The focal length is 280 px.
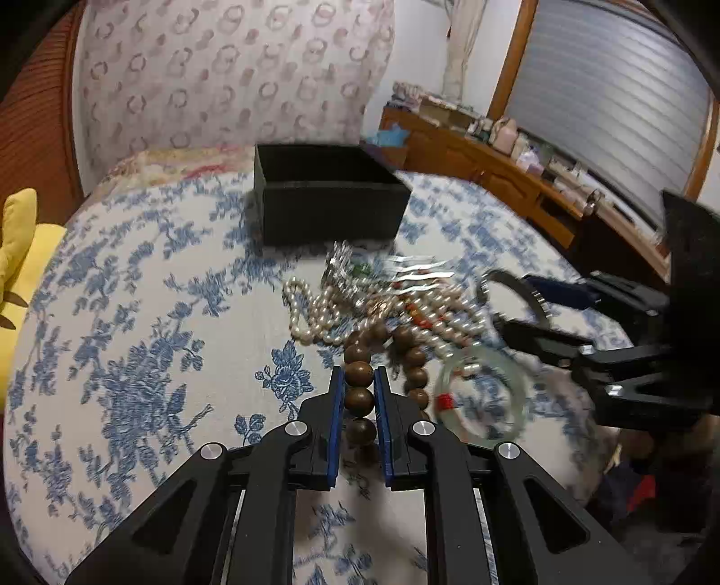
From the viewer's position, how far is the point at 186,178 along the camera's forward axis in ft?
2.805

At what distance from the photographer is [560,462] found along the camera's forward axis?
135 mm

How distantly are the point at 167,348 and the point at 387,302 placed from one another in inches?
5.96

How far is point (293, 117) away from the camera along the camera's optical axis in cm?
166.8

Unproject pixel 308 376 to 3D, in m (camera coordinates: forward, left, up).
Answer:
(0.151, 0.029, -0.040)

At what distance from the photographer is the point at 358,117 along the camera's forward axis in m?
1.836

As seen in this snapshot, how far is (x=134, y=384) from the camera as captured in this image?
0.117 m

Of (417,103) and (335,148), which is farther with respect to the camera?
(417,103)

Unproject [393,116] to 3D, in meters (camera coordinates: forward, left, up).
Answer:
(1.811, -0.270, 1.500)

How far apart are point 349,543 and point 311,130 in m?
2.278

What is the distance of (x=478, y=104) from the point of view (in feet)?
5.038

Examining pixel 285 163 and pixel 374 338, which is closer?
pixel 374 338

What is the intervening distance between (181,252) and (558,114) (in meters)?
2.044

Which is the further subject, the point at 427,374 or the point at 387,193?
the point at 387,193

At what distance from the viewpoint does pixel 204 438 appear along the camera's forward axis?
112mm

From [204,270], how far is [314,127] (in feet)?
6.919

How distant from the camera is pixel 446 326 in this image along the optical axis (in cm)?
19.9
